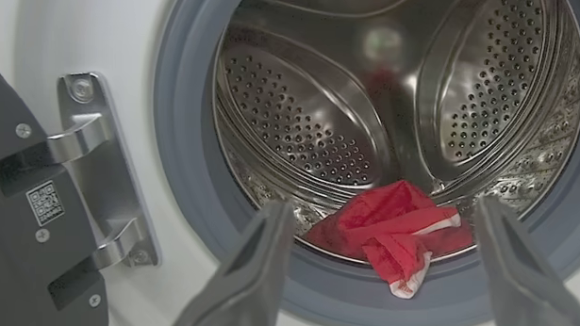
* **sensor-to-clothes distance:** 44 cm
